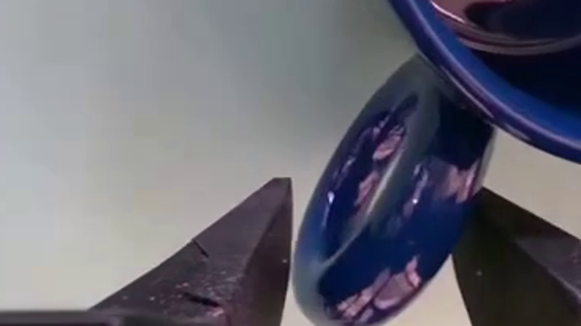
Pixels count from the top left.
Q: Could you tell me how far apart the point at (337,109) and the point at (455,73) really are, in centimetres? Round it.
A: Around 10cm.
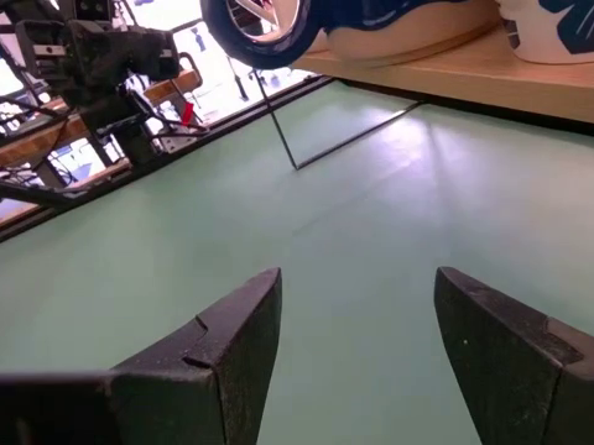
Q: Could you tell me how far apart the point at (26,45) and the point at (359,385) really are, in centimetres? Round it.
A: Around 47cm.
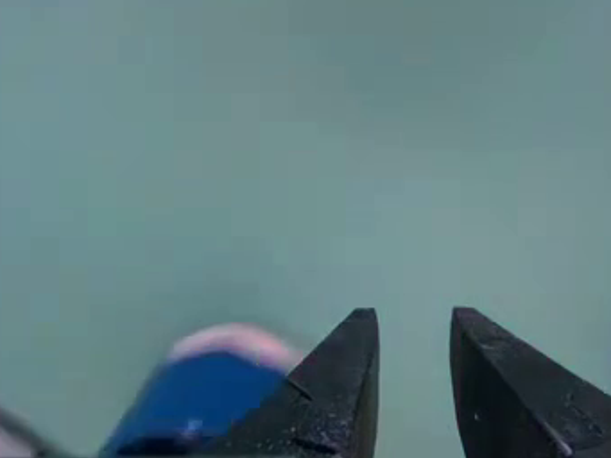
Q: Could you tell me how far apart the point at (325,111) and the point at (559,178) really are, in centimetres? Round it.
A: Around 12cm.
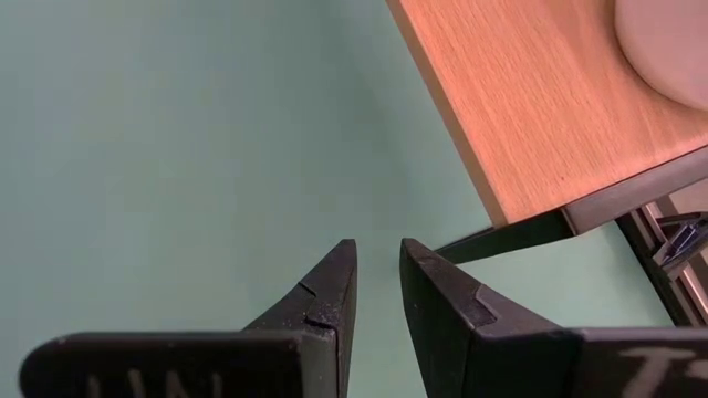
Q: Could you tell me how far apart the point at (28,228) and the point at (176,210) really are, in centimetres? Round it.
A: Around 10cm.
